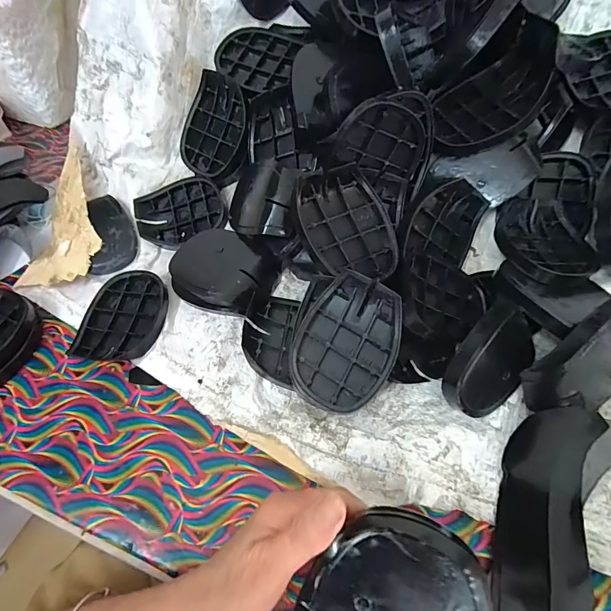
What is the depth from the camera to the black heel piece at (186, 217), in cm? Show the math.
Edges: (137, 232), (223, 196)
Physical size across the line of sight: about 12.2 cm
Apparent size = sqrt((223 - 137)^2 + (232 - 196)^2) = 93 px
Focal length: about 380 px
Depth = focal length * physical size / apparent size = 380 * 12.2 / 93 = 49.8 cm
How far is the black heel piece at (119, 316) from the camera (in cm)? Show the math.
Edges: (70, 354), (160, 278)
Physical size across the line of sight: about 13.7 cm
Apparent size = sqrt((160 - 70)^2 + (354 - 278)^2) = 118 px
Depth = focal length * physical size / apparent size = 380 * 13.7 / 118 = 44.1 cm
